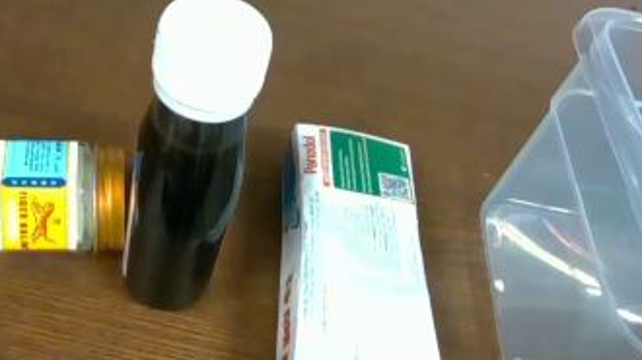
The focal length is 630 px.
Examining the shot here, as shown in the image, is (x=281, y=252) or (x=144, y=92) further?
(x=144, y=92)

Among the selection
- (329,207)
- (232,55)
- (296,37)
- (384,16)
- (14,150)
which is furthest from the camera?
(384,16)

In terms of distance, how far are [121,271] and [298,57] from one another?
0.167 metres

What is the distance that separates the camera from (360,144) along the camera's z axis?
0.895ft

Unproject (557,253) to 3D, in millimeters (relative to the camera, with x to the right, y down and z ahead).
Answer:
(84, 27, 246)

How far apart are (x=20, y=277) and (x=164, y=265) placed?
0.058 m

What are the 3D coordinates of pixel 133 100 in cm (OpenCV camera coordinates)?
(-8.9, -3.8, 29.1)

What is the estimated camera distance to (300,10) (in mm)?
378

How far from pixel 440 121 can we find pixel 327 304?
0.159 metres

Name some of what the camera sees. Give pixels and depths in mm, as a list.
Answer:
- small yellow jar (41, 195): 197 mm
- white Panadol box (360, 277): 229 mm
- white cap (213, 55): 159 mm

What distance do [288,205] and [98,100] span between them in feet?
0.343

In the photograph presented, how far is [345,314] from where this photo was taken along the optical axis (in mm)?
218

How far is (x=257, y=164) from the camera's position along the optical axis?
28.8 cm

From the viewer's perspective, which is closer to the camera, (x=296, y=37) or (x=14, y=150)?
(x=14, y=150)

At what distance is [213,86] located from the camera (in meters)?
0.158

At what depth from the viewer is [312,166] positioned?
25.6cm

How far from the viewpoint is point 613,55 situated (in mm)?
241

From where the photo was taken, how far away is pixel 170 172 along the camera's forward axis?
0.179 m
